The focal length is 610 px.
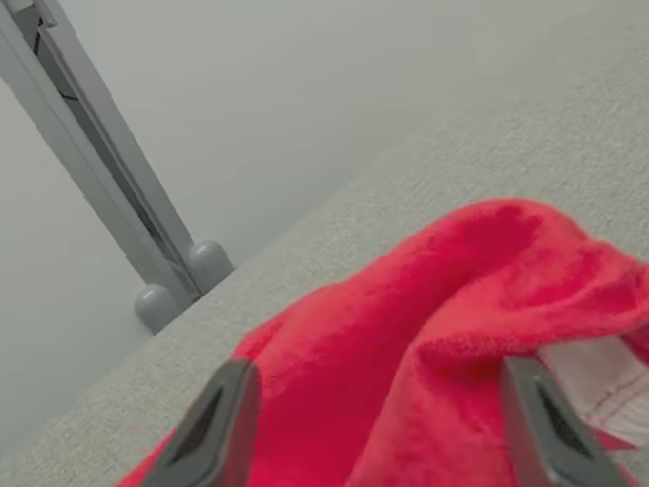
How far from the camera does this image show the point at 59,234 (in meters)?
0.563

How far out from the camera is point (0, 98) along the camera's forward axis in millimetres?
516

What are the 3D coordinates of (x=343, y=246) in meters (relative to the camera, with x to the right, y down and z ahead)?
(0.012, 0.002, 0.354)

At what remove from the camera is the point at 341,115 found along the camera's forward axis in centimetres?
73.1

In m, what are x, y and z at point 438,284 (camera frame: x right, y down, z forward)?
(0.024, 0.009, 0.127)

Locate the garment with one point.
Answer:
[471, 280]

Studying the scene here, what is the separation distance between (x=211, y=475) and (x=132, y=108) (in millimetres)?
555

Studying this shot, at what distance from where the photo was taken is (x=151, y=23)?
57.9 cm

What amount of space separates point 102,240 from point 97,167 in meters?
0.065

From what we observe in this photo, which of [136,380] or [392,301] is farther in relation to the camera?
[136,380]

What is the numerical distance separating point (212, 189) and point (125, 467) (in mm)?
428

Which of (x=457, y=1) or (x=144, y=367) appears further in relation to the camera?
(x=457, y=1)

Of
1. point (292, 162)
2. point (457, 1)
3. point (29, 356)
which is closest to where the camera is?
point (29, 356)

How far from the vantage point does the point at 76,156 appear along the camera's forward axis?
1.856 feet

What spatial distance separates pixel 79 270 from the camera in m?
0.580

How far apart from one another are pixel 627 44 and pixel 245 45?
0.352 meters

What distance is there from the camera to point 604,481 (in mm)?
69

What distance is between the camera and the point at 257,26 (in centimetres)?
64.0
